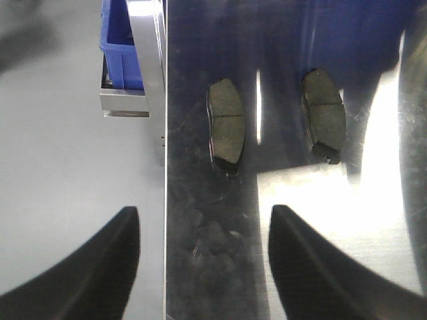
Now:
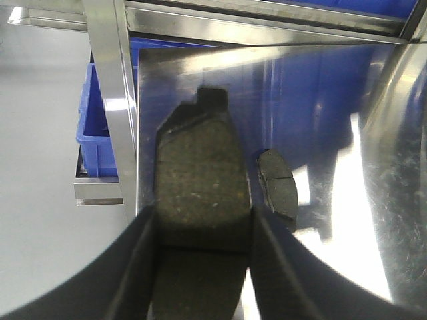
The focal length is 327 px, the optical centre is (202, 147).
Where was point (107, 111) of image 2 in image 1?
[131, 16]
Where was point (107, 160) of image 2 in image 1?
[132, 71]
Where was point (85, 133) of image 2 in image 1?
[108, 41]
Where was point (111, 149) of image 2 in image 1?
[136, 60]
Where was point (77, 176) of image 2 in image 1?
[103, 86]
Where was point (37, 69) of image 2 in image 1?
out of view
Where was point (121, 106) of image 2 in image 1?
[146, 10]
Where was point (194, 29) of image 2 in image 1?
out of view
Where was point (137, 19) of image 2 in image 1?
out of view
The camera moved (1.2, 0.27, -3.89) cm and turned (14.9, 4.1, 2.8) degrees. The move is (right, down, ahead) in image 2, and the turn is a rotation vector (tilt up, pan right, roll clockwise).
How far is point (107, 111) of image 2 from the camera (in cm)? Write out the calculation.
In image 1: (131, 16)
Lens distortion: small
Corrected for the turn = (131, 16) rotated by (-14.9, -4.1, -2.8) degrees = (107, 110)
Shift in y = 110 - 111 = -1 px, too small to triangulate
Depth by eye: about 63.8 cm
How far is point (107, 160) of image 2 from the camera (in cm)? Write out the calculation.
In image 1: (132, 71)
Lens distortion: small
Corrected for the turn = (132, 71) rotated by (-14.9, -4.1, -2.8) degrees = (107, 161)
Shift in y = 161 - 160 = 1 px, too small to triangulate
Depth by eye: about 92.0 cm
